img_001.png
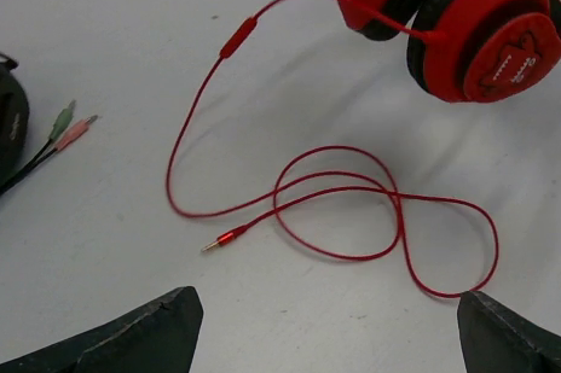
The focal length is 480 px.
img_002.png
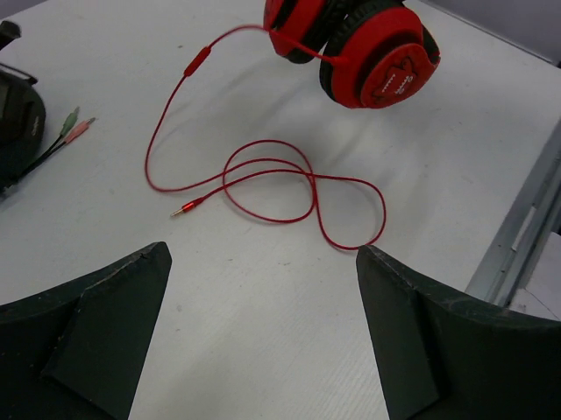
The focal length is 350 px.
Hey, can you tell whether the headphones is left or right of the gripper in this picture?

right

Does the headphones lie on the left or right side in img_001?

right

